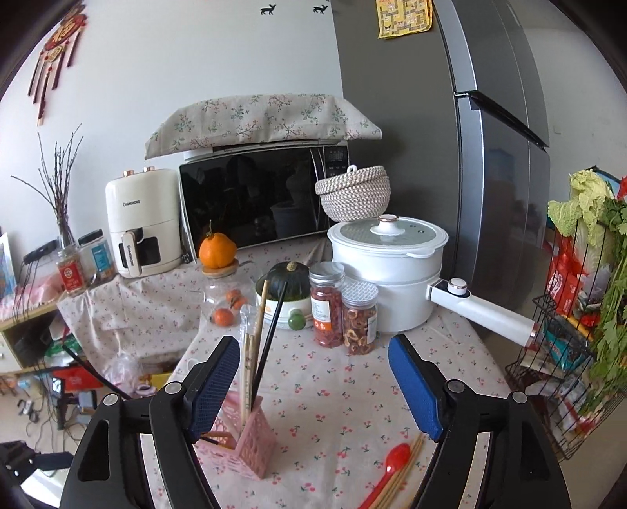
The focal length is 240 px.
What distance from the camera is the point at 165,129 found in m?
0.38

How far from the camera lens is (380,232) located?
0.43 m

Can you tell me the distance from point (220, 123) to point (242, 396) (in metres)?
0.54

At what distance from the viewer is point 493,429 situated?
0.05m

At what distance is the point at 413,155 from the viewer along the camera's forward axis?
603 mm

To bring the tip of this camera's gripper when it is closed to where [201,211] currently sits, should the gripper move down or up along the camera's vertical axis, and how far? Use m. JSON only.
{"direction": "up", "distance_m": 0.191}

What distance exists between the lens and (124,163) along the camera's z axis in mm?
598

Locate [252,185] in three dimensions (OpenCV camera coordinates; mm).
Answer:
(-156, -222, 550)

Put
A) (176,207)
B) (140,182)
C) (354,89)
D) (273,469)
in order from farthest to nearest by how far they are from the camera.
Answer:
1. (354,89)
2. (176,207)
3. (140,182)
4. (273,469)

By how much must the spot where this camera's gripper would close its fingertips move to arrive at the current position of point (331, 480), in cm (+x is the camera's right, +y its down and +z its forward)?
(1.8, 20.4, 7.9)

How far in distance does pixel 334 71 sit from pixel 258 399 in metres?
1.13

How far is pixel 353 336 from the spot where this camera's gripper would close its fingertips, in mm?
278

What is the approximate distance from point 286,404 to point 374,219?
41.8 centimetres

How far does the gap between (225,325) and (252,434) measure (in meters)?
0.33

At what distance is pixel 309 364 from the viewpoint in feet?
1.29

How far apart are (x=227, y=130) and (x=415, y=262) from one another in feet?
1.58

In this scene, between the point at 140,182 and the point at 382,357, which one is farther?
the point at 140,182

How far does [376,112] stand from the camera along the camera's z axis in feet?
2.20

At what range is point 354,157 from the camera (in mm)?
878

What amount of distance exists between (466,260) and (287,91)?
0.86m

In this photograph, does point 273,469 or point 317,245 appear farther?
point 317,245

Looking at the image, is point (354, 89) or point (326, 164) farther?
point (354, 89)

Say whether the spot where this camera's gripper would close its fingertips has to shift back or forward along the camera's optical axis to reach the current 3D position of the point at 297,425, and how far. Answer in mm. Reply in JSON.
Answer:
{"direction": "forward", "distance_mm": 159}

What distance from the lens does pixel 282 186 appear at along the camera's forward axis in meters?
0.58

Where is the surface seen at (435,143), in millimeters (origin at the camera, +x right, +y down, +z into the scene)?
(318, -354, 516)

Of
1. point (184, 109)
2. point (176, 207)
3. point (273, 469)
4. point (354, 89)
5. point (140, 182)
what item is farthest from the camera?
point (354, 89)

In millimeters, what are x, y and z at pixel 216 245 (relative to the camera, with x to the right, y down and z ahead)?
(-196, -60, 451)
